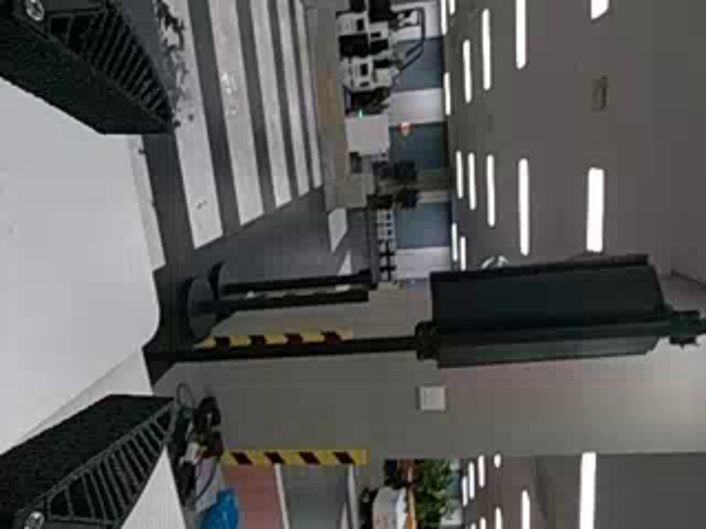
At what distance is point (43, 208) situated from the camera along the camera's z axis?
46.1 centimetres

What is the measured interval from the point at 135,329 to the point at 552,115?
5.215 meters

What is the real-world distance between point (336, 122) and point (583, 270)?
615.4cm

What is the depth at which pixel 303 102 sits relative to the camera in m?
5.518

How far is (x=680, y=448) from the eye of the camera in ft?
7.509

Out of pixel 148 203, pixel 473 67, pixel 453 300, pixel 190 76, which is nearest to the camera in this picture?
pixel 453 300

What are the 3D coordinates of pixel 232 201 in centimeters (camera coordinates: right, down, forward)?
(-77.8, -40.8, 309.8)

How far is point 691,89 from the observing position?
8.534 ft

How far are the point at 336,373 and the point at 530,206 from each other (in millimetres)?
4477

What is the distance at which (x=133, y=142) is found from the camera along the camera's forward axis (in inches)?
78.60

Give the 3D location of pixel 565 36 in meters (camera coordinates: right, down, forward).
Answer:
(1.987, -2.136, 4.440)

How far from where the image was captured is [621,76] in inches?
133.92

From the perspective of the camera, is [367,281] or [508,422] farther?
[367,281]

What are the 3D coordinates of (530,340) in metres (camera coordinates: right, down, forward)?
(0.553, 0.237, 1.492)

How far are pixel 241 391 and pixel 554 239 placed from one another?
392.6 cm

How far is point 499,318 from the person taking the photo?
1568 millimetres

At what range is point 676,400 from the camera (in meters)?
2.238

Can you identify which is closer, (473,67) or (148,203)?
(148,203)

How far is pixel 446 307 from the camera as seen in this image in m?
1.596

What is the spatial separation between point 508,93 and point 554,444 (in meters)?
5.693

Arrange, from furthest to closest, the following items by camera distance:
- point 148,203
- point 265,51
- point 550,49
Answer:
1. point 550,49
2. point 265,51
3. point 148,203

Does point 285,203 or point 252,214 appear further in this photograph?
point 285,203

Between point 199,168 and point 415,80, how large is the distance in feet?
42.159
